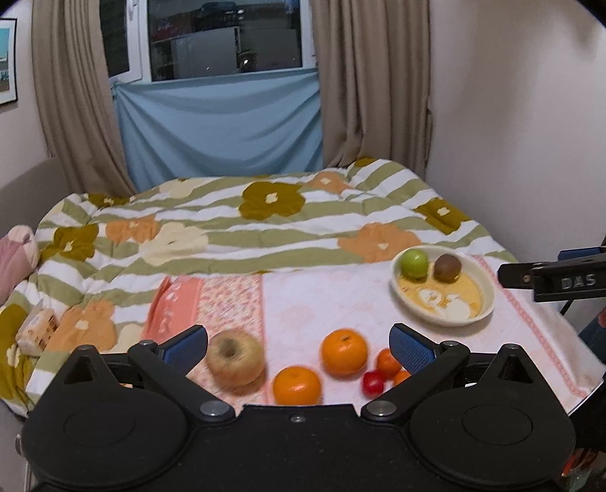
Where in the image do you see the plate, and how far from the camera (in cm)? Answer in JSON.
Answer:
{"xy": [487, 291], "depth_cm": 41.5}

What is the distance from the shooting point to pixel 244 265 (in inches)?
33.12

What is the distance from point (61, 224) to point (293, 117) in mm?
1314

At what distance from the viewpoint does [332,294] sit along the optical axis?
46.1cm

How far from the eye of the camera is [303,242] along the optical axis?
2.961ft

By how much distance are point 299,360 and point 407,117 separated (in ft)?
4.956

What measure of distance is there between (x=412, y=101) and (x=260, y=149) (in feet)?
3.002

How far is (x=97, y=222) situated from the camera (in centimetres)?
92.3

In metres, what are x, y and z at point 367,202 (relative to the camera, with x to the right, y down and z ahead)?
(0.266, -0.232, 1.040)

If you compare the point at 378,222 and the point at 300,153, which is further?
the point at 300,153

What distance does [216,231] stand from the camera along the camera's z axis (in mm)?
945

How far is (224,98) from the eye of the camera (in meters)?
1.311

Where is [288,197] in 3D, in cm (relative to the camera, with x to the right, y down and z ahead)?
(-3.7, -25.1, 106.2)

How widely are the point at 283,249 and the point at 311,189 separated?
0.339 m

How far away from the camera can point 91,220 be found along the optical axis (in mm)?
974

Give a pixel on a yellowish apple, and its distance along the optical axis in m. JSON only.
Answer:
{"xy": [236, 358], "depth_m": 0.303}

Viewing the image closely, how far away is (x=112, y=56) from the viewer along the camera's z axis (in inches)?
38.86

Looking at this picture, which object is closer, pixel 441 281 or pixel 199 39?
pixel 441 281

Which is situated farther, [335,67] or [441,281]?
[335,67]
